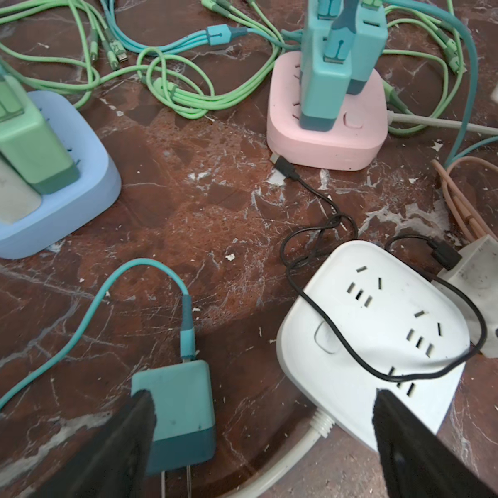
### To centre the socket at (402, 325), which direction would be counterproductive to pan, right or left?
left

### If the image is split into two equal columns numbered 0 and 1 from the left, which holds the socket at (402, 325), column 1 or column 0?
column 1

